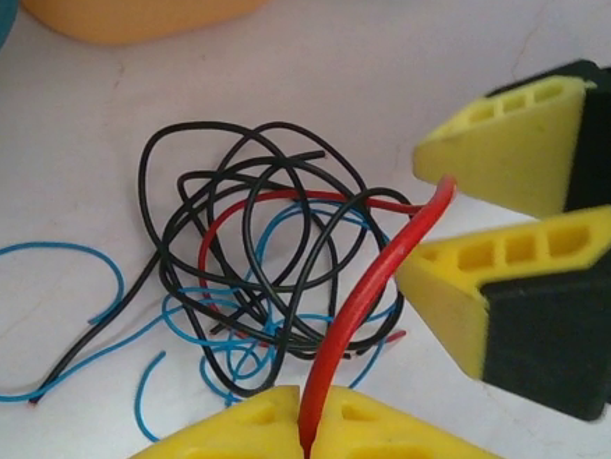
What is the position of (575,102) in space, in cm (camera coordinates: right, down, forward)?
(8.9, -4.2, 18.0)

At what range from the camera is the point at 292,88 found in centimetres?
30.5

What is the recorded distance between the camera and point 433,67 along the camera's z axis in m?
0.36

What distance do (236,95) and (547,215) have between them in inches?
6.44

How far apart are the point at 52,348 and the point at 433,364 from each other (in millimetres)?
194

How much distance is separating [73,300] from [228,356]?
71mm

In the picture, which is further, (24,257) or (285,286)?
(285,286)

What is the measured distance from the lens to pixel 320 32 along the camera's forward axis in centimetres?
32.4

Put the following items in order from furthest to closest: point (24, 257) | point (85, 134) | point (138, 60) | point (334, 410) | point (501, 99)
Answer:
point (138, 60) → point (85, 134) → point (24, 257) → point (501, 99) → point (334, 410)

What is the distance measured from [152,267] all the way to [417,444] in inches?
7.47

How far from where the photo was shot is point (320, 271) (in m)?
0.28

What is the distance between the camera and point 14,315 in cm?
21.4

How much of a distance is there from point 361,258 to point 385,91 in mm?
111

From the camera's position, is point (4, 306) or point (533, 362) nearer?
point (533, 362)

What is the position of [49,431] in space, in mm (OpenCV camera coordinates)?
(-98, 77, 210)

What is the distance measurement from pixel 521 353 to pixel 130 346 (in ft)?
0.52

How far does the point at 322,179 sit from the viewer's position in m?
0.28

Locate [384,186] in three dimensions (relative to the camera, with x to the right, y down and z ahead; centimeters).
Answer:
(4.6, -2.5, 31.8)

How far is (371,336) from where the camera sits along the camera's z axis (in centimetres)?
27.3

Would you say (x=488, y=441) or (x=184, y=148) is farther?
(x=488, y=441)

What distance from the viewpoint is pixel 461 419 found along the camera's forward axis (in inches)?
11.97

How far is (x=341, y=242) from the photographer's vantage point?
11.61 inches

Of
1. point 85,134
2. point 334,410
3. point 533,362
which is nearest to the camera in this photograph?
point 334,410
